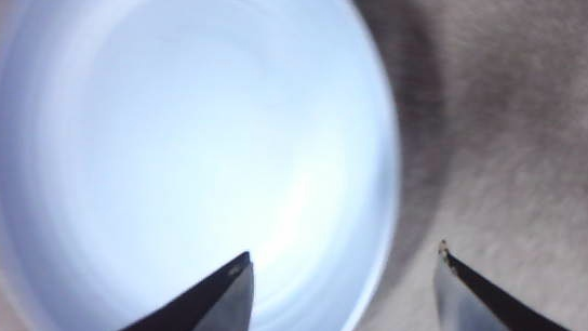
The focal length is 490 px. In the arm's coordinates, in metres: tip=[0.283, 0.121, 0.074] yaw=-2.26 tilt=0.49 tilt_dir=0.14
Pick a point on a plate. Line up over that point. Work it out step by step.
Plate: at (55, 129)
Spot straight below the gripper: (408, 243)
Error right in the image: about -0.166 m
Error up in the image: about 0.042 m
Image right, in the arm's axes = (cos(yaw), sin(yaw)) = (cos(-2.26), sin(-2.26)) = (-0.636, -0.772)
Image up, in the arm's axes = (-sin(yaw), cos(yaw)) = (0.772, -0.636)
Move = error right * image right + error up * image up = -0.166 * (-0.636, -0.772) + 0.042 * (0.772, -0.636) = (0.138, 0.101) m
Goal = tip + move = (0.283, 0.121) + (0.138, 0.101) = (0.421, 0.222) m
Distance to move = sqrt(0.138^2 + 0.101^2) = 0.171 m
Lined up before the move (within 0.02 m)? 0.171 >= 0.02, so no
